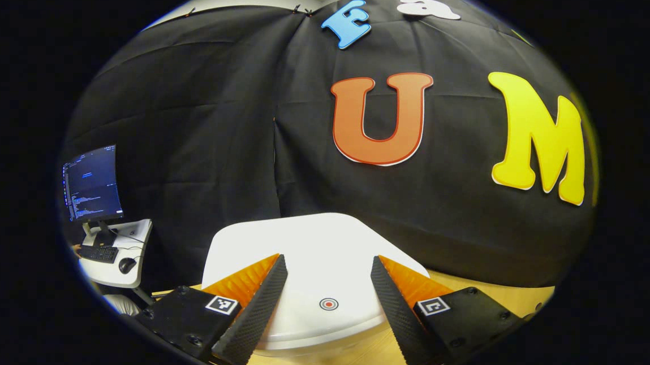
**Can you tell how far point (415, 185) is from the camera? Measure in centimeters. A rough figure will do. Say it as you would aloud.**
thirty-seven centimetres

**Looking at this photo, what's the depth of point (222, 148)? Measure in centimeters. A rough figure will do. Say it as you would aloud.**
sixty centimetres

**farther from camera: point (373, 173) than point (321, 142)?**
no

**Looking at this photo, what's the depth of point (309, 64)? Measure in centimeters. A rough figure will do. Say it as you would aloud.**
fifty-four centimetres

